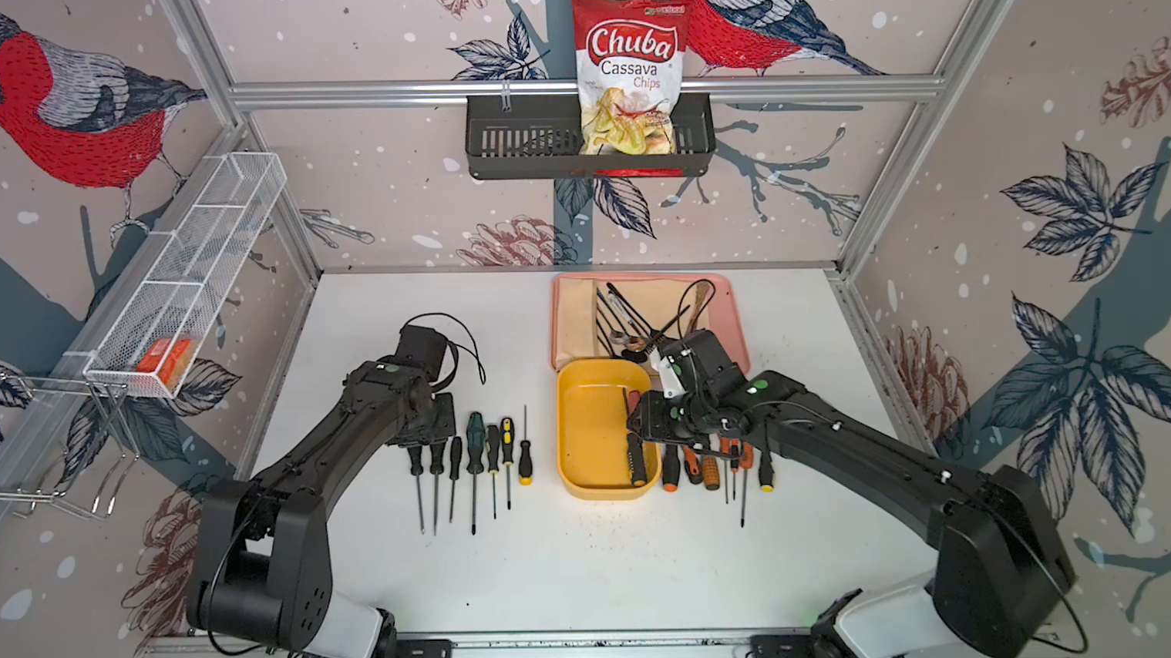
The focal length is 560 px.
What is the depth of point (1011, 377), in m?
0.838
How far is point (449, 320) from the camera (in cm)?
77.1
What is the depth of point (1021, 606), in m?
0.426
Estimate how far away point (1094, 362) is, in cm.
71.2
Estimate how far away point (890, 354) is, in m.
1.138
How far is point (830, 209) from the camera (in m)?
1.203
